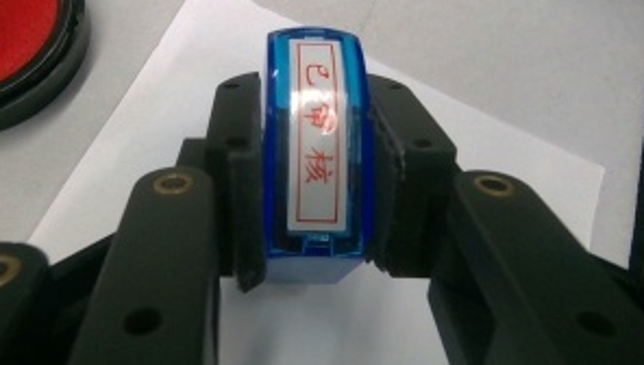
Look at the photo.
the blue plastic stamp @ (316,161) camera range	97 mm
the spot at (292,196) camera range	97 mm
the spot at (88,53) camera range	134 mm
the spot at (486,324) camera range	79 mm
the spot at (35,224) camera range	117 mm
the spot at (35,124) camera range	124 mm
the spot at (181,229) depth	67 mm
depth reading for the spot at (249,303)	126 mm
